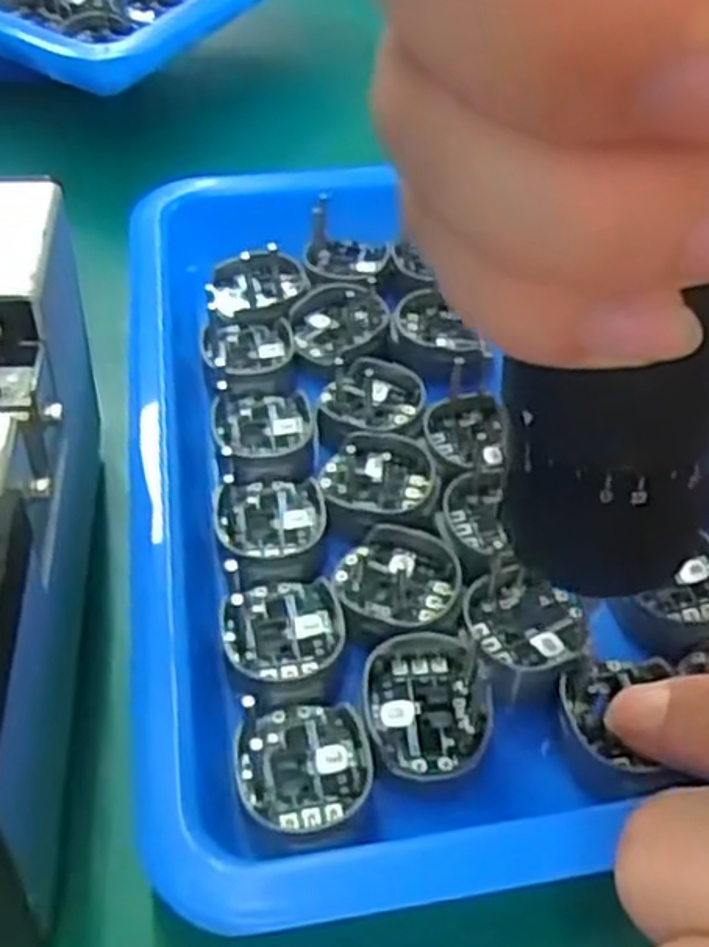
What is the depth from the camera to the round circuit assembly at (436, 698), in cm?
20.3
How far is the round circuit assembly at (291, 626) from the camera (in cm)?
21.3
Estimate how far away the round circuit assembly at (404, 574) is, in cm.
22.5
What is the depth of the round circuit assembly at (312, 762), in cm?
19.2
